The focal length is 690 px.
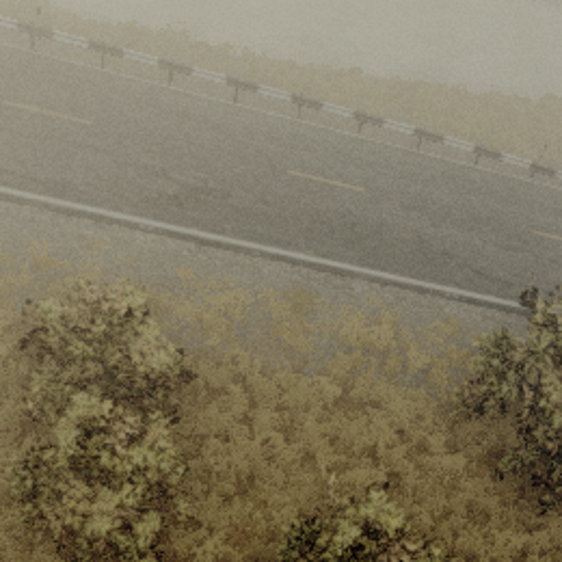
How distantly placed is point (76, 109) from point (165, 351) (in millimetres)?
10826

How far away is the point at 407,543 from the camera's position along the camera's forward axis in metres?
8.54

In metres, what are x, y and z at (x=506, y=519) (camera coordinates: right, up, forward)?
(4.21, -4.45, 12.11)

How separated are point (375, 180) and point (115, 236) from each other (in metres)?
7.60

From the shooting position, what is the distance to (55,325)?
11369 mm

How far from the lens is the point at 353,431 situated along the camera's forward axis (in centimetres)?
1277

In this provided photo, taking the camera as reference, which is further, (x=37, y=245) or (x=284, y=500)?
(x=37, y=245)

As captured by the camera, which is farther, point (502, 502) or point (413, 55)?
point (413, 55)

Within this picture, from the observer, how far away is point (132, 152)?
19.2 metres

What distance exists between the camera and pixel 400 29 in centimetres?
3440

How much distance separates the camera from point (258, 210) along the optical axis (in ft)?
59.4

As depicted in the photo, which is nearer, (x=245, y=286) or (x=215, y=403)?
(x=215, y=403)

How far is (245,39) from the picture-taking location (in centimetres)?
2885

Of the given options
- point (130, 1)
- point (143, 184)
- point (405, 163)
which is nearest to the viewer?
point (143, 184)

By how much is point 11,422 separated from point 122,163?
830 centimetres

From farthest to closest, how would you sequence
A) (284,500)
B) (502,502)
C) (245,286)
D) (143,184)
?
(143,184)
(245,286)
(502,502)
(284,500)

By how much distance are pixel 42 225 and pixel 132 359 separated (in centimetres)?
648

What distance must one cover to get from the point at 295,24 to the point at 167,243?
1858 centimetres

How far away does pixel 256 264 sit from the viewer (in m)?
16.7

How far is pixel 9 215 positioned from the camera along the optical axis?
16764mm

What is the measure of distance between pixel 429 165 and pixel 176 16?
44.2ft

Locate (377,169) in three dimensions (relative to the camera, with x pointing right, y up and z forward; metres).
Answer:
(3.03, 3.34, 20.88)
